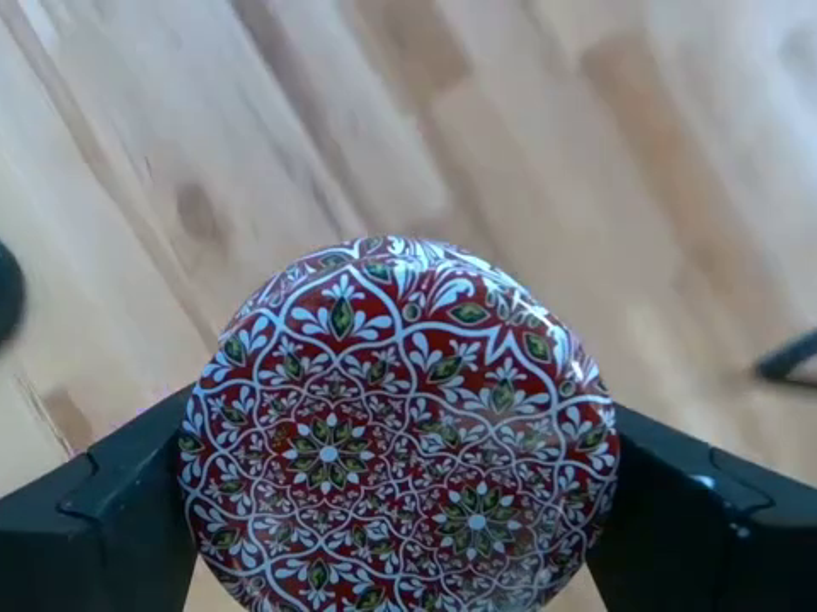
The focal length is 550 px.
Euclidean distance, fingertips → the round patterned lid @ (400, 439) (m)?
0.038 m
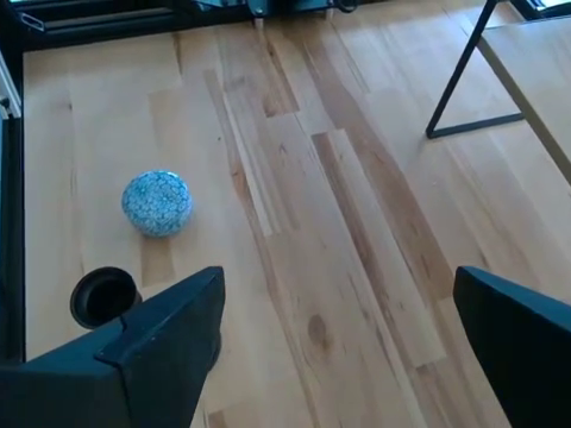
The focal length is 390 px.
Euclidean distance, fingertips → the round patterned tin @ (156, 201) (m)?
0.299 m
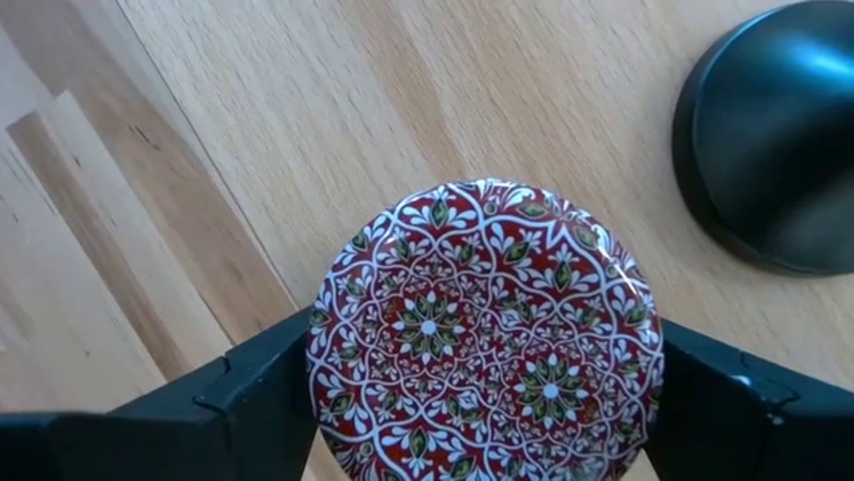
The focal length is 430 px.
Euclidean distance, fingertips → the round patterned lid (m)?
0.036 m
